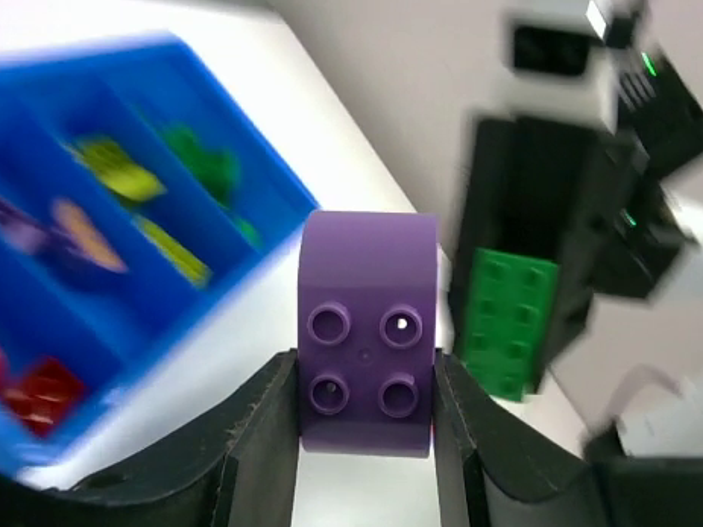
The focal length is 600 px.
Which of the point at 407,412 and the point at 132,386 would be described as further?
the point at 132,386

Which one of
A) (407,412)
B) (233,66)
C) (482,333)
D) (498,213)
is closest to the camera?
(407,412)

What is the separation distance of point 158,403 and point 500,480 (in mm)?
396

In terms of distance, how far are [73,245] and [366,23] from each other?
0.675 metres

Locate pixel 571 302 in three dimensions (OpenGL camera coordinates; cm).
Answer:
(10.6, -1.9, -27.9)

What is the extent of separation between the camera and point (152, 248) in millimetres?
415

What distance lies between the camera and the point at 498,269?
10.63 inches

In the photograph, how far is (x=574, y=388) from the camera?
94.7 cm

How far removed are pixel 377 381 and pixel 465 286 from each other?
0.175 metres

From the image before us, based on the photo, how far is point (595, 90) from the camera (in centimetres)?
29.0

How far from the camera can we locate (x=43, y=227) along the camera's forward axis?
0.416 m

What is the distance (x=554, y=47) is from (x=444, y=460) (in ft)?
0.787

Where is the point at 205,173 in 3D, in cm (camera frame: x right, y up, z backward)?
(-12.4, 7.6, -52.3)

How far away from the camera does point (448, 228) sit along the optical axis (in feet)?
3.169

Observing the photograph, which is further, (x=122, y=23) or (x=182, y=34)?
(x=182, y=34)

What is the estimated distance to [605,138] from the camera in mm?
283

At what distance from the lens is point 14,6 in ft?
1.750

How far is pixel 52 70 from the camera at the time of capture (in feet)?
1.325

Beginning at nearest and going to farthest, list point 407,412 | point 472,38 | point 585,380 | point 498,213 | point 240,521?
1. point 240,521
2. point 407,412
3. point 498,213
4. point 472,38
5. point 585,380

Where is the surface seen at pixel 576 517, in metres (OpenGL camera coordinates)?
(0.016, -0.018, -0.041)

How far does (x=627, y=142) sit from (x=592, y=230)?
4.5 centimetres

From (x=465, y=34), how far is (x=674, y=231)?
57.3 centimetres

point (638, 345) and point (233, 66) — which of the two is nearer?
point (233, 66)
